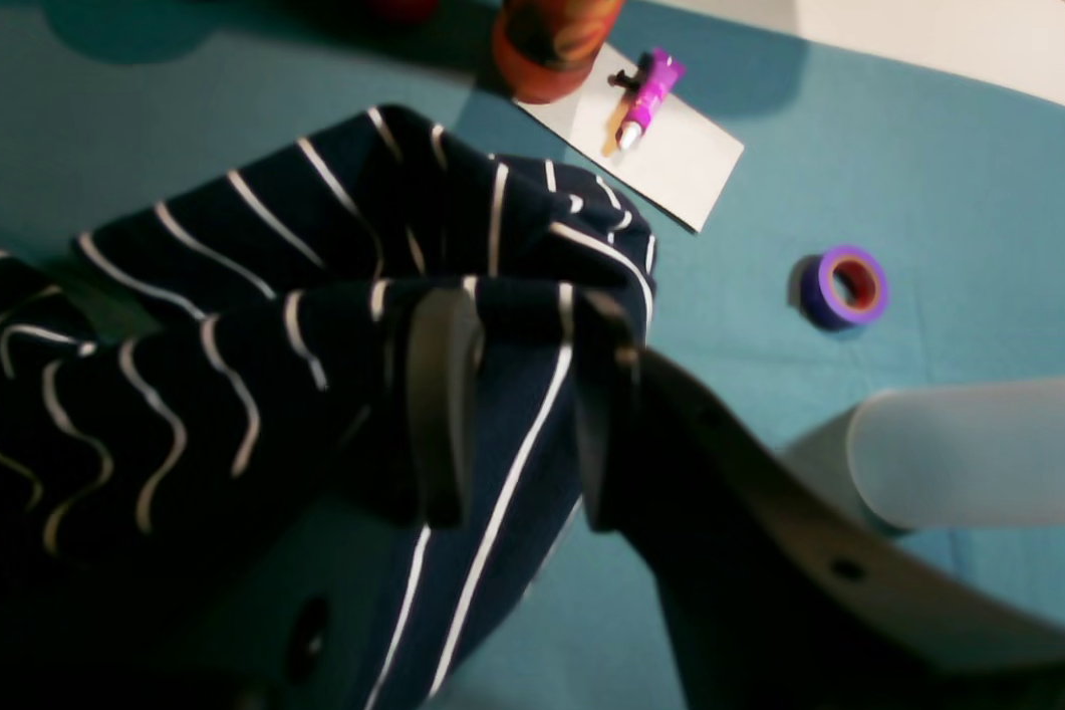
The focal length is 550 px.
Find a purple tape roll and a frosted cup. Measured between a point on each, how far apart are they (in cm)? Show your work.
Purple tape roll: at (844, 286), depth ≈ 35.1 cm
Frosted cup: at (989, 451), depth ≈ 26.3 cm
Gap across the image ≈ 9.3 cm
Depth gap = 35.1 − 26.3 = 8.8 cm
Distance = √(gap across the image² + depth gap²) = √(9.3² + 8.8²) = 12.8 cm
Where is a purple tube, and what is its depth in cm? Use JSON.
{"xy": [647, 94], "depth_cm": 34.0}
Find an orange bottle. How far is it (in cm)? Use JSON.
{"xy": [547, 40], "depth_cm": 28.5}
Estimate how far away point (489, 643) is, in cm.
25.2
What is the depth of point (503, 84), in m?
0.327
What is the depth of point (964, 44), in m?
0.453
